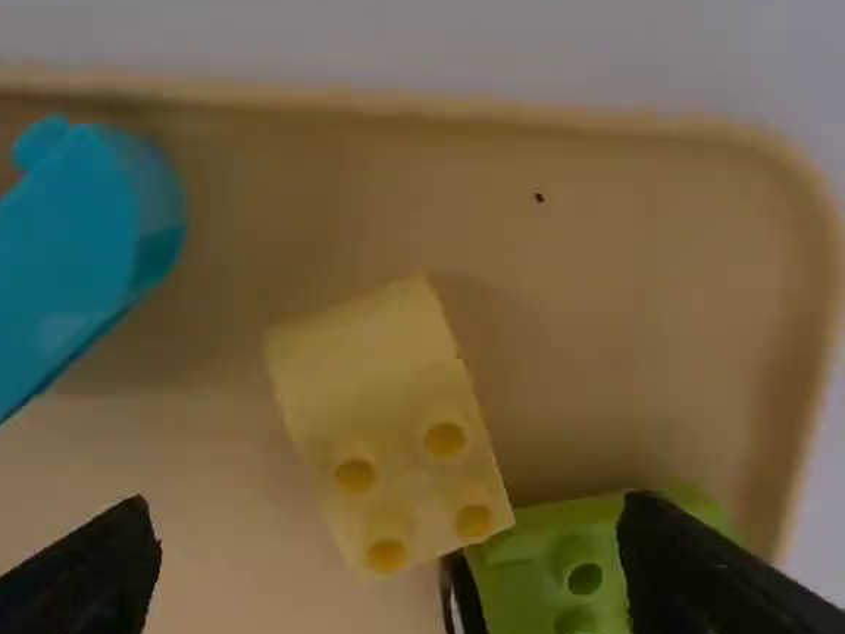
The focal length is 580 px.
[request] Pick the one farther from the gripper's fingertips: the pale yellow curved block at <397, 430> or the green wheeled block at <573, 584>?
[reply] The green wheeled block.
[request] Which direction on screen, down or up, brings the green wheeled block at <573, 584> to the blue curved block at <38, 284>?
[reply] Up.
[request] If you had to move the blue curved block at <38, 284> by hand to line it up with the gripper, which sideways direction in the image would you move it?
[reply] Right.
